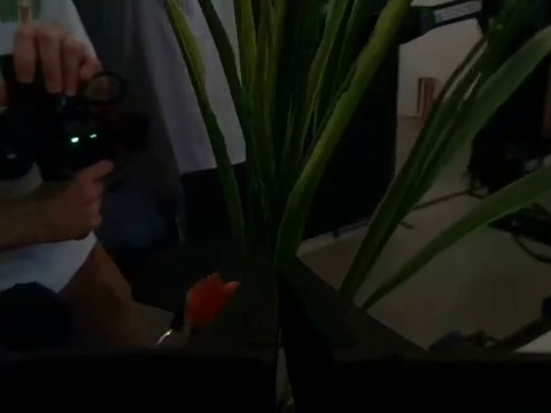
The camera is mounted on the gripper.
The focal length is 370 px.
Identify whichever of the spot at (x=457, y=340) and the spot at (x=418, y=240) lies farther from the camera.
The spot at (x=418, y=240)

What's the additional depth of the spot at (x=172, y=278) compared with the spot at (x=299, y=166)? A rough figure will do. Don't use digits.
One thousand one hundred thirty-nine millimetres

Tell which is farther away: the spot at (x=261, y=153) or the spot at (x=505, y=329).
The spot at (x=505, y=329)

